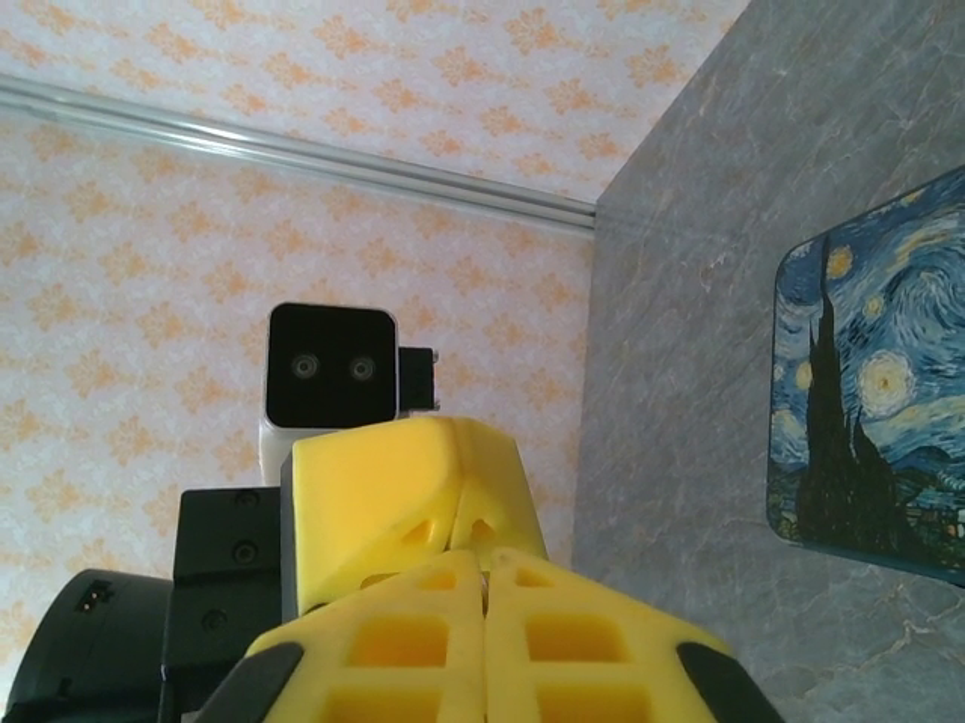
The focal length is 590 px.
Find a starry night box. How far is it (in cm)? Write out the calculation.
Pixel: (866, 460)
Opposite edges: (866, 214), (866, 559)
Apparent span = 559 - 214 = 345 px
Actual span ~ 12.6 cm
Depth = focal length * actual span / apparent span = 590 * 12.6 / 345 = 21.5 cm
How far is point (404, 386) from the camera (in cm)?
20.1
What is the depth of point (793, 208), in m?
0.384
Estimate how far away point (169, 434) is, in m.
0.701
